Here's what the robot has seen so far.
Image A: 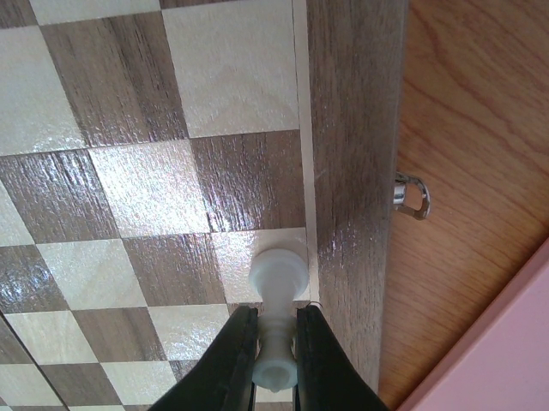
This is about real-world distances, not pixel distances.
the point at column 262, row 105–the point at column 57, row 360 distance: 5.4 inches.
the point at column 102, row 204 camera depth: 4.0 inches.
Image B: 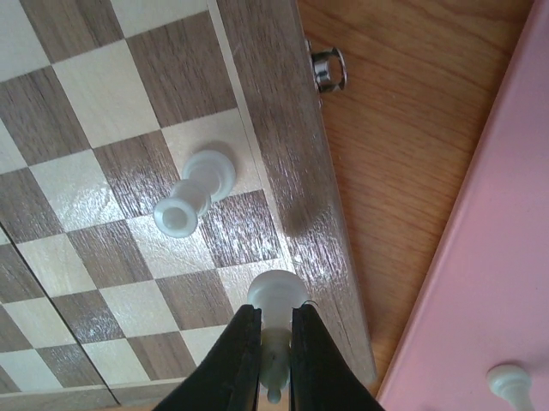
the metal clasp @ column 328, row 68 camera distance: 4.6 inches.
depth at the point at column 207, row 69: 4.3 inches.
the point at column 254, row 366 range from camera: 3.0 inches.
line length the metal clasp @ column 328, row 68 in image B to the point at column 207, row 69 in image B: 1.6 inches.
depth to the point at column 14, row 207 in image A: 4.1 inches.
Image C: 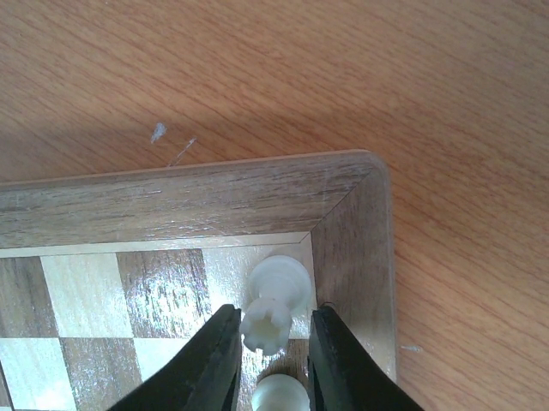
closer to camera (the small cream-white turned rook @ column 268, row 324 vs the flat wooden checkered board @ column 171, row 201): The small cream-white turned rook.
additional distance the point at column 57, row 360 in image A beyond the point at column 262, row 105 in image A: 2.2 inches.
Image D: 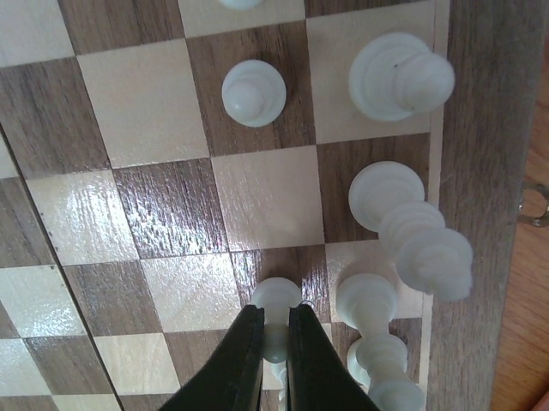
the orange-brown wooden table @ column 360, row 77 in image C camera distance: 4.2 inches.
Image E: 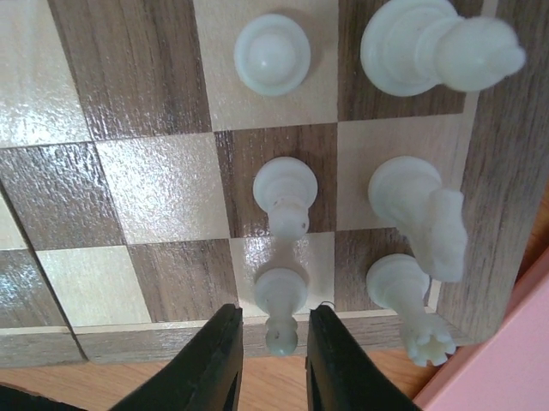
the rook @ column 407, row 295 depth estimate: 3.5 inches.
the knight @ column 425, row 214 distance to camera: 2.6 inches.
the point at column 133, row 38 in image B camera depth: 4.3 inches.
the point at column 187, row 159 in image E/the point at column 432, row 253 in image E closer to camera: The point at column 432, row 253 in image E.
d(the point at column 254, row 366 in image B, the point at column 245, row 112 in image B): 3.1 inches.
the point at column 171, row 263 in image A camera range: 4.4 inches.
